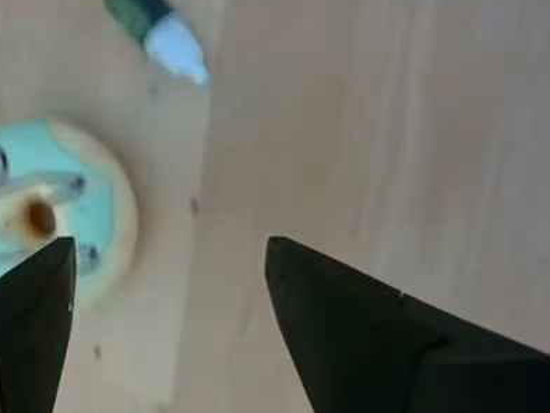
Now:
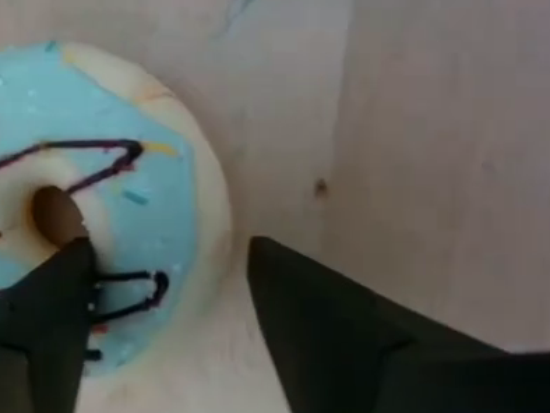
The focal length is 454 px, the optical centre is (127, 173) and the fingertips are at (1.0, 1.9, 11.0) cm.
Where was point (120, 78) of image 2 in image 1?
[78, 145]
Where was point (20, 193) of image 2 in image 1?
[22, 204]
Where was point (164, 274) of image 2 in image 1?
[95, 251]
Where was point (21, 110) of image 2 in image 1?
[23, 158]
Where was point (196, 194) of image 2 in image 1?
[113, 208]
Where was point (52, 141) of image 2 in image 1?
[40, 177]
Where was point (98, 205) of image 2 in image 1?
[63, 212]
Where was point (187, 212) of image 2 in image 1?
[109, 218]
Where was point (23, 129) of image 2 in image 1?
[24, 168]
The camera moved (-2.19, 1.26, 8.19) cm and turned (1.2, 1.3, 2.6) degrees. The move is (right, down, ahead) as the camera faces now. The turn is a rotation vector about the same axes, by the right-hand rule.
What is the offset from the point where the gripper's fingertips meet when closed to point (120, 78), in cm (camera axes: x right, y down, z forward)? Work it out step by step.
Same point in image 1: (78, 145)
Lens distortion: small
Corrected for the turn = (78, 145) rotated by (-1.2, -1.3, -2.6) degrees = (67, 157)
Shift in y = 157 - 78 = 79 px
Pixels from centre = 157 - 173 = -16 px
Depth = (focal length * move down - pixels from centre * move ahead) / shift = (454 * 1.26 - (-16) * 8.19) / 79 = (572.04 - (-131.04)) / 79 = 703.08 / 79 = 8.9 cm
Right of the camera = (x - centre x) * depth / focal length = (120 - 127) * 8.9 / 454 = -0.1 cm
Down from the camera = (y - centre y) * depth / focal length = (78 - 173) * 8.9 / 454 = -1.9 cm
Offset = (right, down, depth) - fingertips = (-0.1, -1.9, 8.9) - (1.0, 1.9, 11.0) = (-1.1, -3.8, -2.1) cm
Is that point where the fingertips would close? no
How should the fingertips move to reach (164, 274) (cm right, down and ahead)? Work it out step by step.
Same point in image 1: (95, 251)
Lens distortion: small
Corrected for the turn = (95, 251) rotated by (-1.2, -1.3, -2.6) degrees = (88, 263)
Shift in x = 88 - 164 = -76 px
Pixels from centre = 88 - 127 = -39 px
Depth = (focal length * move right - pixels from centre * move ahead) / shift = (454 * (-2.19) - (-39) * 8.19) / (-76) = (-994.26 - (-319.41)) / (-76) = -674.85 / (-76) = 8.9 cm
Right of the camera = (x - centre x) * depth / focal length = (164 - 127) * 8.9 / 454 = 0.7 cm
Down from the camera = (y - centre y) * depth / focal length = (274 - 173) * 8.9 / 454 = 2.0 cm
Offset = (right, down, depth) - fingertips = (0.7, 2.0, 8.9) - (1.0, 1.9, 11.0) = (-0.3, 0.1, -2.1) cm
Is that point where the fingertips would close? yes
